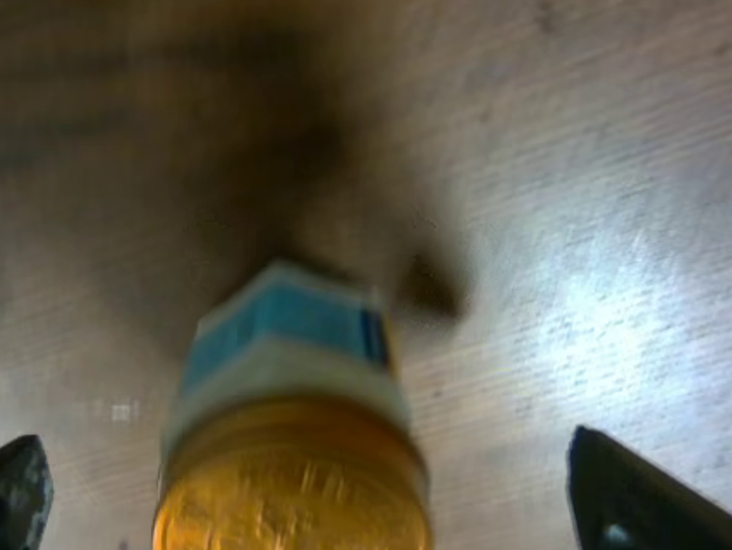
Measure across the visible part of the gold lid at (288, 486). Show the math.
Physical size ≈ 3.4 cm
Opposite edges: (165, 486), (423, 486)
Size in the image = 423 - 165 = 258 px
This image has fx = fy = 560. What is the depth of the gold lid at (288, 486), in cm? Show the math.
Depth = focal length × physical size / size in the image = 560 × 3.4 / 258 = 7.4 cm
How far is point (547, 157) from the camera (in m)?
0.104
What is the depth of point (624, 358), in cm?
12.0
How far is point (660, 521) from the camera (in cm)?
6.6
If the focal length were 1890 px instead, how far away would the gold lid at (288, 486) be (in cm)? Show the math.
Depth = focal length × physical size / size in the image = 1890 × 3.4 / 258 = 24.9 cm
